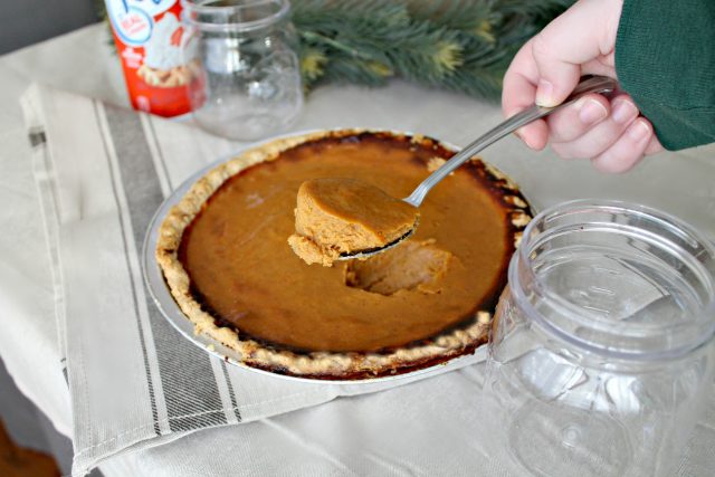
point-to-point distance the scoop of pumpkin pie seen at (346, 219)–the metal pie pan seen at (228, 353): 107 mm
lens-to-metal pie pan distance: 627 mm
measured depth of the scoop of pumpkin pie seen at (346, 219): 651 mm
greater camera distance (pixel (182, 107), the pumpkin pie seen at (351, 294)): pixel (182, 107)
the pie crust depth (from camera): 617 mm
